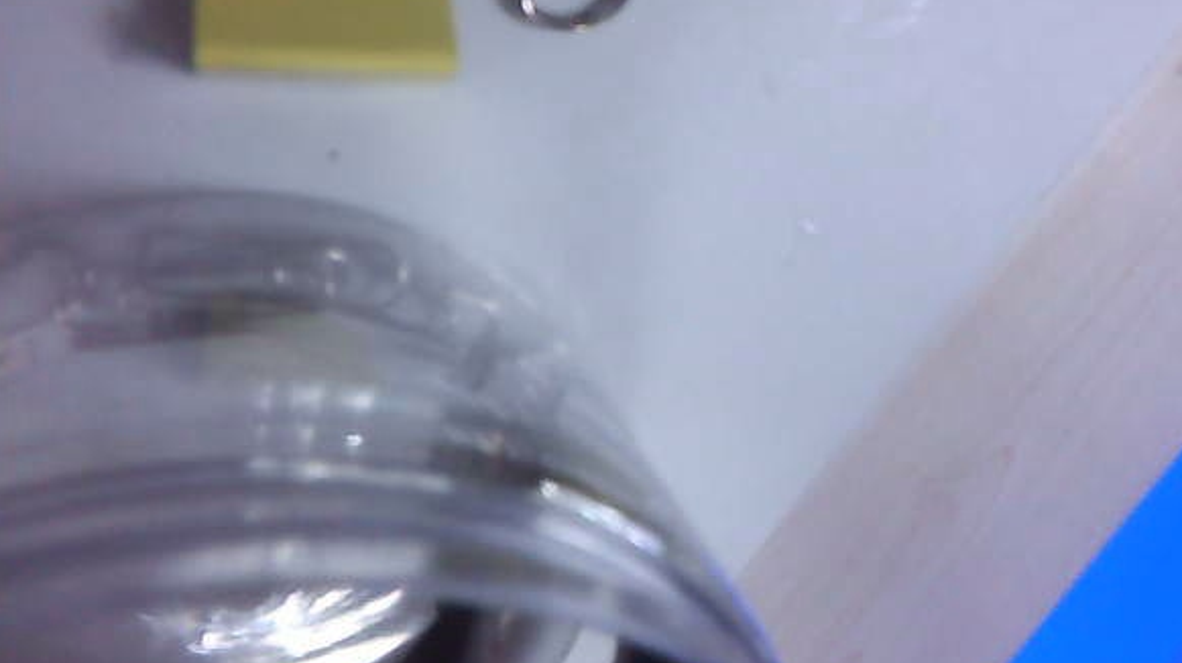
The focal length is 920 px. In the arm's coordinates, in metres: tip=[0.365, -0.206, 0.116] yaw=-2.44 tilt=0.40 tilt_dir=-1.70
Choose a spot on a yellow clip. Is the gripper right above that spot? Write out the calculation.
Yellow clip: at (316, 1)
Where the gripper would land: (498, 412)
Error right in the image ~ -0.021 m
Error up in the image ~ 0.060 m
Image right, in the arm's axes = (cos(yaw), sin(yaw)) = (cos(-2.44), sin(-2.44)) = (-0.764, -0.645)
Image up, in the arm's axes = (-sin(yaw), cos(yaw)) = (0.645, -0.764)
Move = error right * image right + error up * image up = -0.021 * (-0.764, -0.645) + 0.060 * (0.645, -0.764) = (0.055, -0.032) m
New position = tip + move = (0.365, -0.206) + (0.055, -0.032) = (0.420, -0.238) m
Length of the move = sqrt(0.055**2 + (-0.032)**2) = 0.064 m
Lined up (within 0.02 m)? 0.064 >= 0.02, so no
